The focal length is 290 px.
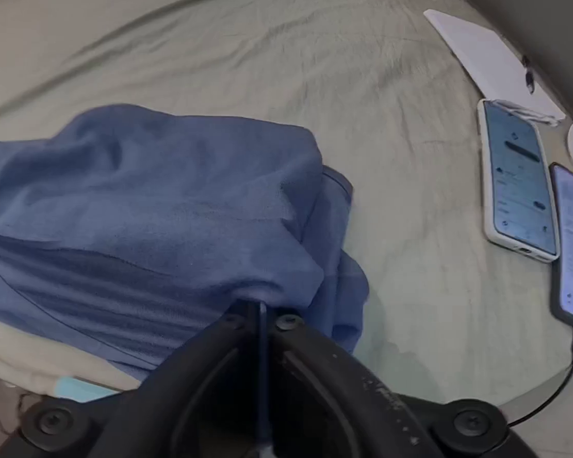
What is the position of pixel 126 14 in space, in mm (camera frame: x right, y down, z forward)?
(-235, -303, 301)

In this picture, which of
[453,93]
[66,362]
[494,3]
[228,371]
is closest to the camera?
[228,371]

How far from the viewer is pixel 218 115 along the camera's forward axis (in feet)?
0.651

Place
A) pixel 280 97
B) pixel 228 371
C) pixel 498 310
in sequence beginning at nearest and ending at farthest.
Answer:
pixel 228 371, pixel 498 310, pixel 280 97

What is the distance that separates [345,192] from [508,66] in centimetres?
34.5

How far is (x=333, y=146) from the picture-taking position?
0.207 m

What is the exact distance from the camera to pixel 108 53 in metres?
0.256

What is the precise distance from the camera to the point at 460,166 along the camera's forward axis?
0.208 meters

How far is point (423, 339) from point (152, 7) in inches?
19.46

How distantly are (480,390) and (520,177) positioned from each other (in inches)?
6.86

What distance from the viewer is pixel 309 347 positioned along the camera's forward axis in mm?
81

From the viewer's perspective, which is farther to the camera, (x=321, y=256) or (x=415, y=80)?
(x=415, y=80)

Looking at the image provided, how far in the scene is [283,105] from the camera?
222 mm

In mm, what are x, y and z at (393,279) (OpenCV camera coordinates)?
(64, 32, 169)

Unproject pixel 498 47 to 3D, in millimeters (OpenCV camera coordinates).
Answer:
(332, -253, 307)

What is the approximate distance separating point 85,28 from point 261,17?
0.271 m

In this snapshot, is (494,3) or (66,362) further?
(494,3)

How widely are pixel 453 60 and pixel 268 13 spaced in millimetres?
242

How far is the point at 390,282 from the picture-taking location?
0.552 feet

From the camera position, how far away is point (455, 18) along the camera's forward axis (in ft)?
1.091

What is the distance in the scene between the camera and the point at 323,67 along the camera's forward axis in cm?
24.7

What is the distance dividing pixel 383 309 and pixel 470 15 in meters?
0.541

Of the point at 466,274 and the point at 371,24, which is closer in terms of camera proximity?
the point at 466,274
